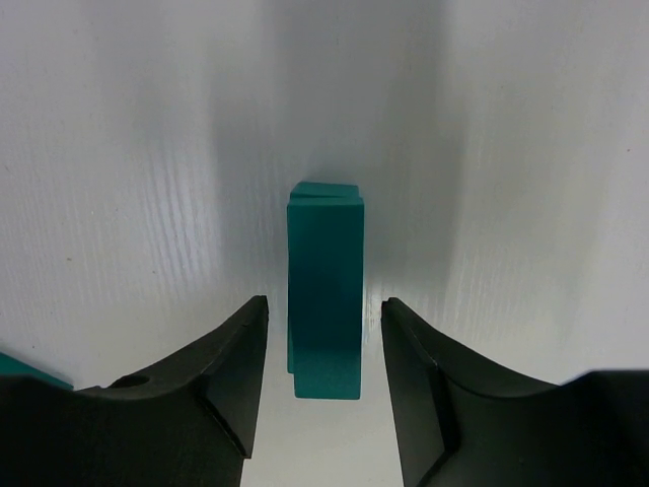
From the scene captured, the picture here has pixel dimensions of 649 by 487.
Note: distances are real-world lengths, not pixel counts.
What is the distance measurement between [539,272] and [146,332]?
18.2cm

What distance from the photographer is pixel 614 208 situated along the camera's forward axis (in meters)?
0.160

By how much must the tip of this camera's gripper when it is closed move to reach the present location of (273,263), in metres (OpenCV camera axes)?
(-0.023, -0.015, 0.026)

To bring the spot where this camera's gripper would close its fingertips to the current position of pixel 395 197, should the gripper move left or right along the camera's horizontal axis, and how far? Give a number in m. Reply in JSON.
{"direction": "right", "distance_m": 0.029}

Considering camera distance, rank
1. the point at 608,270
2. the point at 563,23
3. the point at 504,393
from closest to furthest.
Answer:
the point at 504,393
the point at 563,23
the point at 608,270

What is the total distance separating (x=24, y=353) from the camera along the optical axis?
0.198m

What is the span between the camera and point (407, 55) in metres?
0.146

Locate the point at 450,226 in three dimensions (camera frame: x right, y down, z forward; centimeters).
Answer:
(4.9, -0.9, 16.6)

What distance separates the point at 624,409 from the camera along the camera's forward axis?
34mm

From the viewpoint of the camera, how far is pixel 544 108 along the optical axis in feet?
0.489

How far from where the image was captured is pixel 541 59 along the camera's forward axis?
0.472 ft

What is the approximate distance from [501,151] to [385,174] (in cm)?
4.6

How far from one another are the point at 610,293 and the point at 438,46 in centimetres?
12.7

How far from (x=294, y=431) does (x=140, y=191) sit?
138 mm

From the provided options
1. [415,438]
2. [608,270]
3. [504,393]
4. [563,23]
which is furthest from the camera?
[608,270]

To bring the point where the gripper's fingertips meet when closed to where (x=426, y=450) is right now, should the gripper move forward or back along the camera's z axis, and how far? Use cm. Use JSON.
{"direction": "back", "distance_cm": 6.4}

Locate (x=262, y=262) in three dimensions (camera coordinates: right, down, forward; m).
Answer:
(-0.031, 0.006, 0.175)

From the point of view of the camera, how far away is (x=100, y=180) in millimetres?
167

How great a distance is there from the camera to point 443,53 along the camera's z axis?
145mm

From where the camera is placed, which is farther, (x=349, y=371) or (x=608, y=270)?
(x=608, y=270)

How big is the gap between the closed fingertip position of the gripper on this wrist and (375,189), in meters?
0.052

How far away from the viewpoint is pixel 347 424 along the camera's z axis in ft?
0.660

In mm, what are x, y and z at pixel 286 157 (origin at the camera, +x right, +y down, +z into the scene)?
(-18, -36, 160)

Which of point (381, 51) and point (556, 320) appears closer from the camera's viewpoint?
point (381, 51)

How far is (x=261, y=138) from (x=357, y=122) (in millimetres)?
39

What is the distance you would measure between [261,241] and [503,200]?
0.335 feet

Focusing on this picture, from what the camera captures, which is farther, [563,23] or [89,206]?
[89,206]
